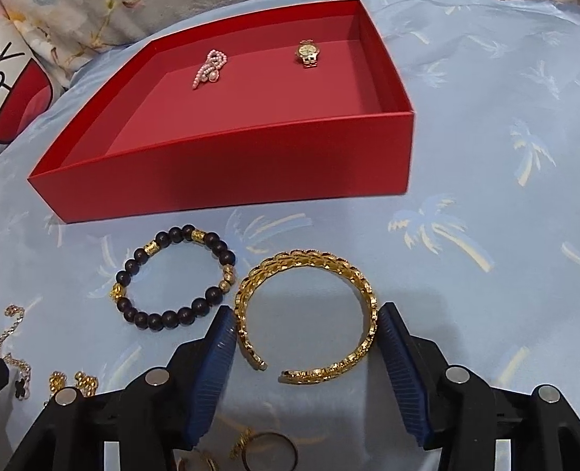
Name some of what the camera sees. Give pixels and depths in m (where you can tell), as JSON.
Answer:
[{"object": "dark beaded bracelet", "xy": [176, 277]}, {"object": "gold wristwatch", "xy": [307, 53], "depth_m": 0.272}, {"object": "open red cardboard box", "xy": [227, 174], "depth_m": 0.159}, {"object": "pale blue palm-print cloth", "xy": [543, 195], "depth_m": 0.142}, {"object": "gold open cuff bangle", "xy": [306, 316]}]

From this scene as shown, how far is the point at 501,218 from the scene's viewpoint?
0.140 meters

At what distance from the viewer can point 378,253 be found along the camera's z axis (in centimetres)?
14.4

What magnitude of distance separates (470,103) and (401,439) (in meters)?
0.218

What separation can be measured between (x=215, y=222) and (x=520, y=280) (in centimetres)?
15.6

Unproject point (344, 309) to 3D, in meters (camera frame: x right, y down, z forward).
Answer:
(0.022, 0.031, 0.131)

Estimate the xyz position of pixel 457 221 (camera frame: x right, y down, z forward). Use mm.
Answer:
(82, -7, 145)

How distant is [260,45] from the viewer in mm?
314

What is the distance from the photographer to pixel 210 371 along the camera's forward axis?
0.292 feet

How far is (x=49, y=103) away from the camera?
1.559ft

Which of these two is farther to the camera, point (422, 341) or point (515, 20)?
point (515, 20)

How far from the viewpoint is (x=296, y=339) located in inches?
4.99

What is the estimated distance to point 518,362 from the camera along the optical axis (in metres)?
0.098

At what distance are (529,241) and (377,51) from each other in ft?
0.528

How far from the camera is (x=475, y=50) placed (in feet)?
0.786

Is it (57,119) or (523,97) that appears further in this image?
(57,119)

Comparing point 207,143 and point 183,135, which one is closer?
point 207,143

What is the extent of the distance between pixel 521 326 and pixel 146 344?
0.166 meters
